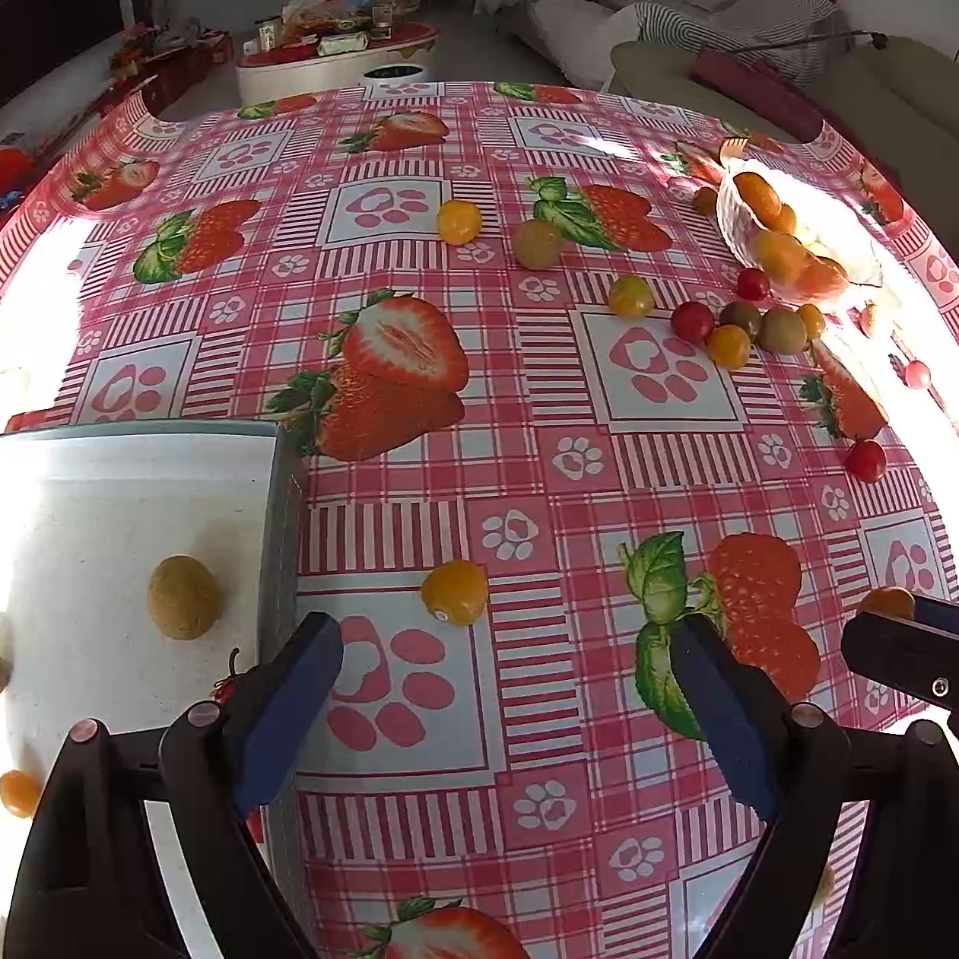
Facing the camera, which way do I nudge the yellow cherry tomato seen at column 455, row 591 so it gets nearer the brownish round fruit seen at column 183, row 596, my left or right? right
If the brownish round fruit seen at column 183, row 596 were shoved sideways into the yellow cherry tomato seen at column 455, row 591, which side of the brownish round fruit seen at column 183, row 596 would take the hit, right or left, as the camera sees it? right
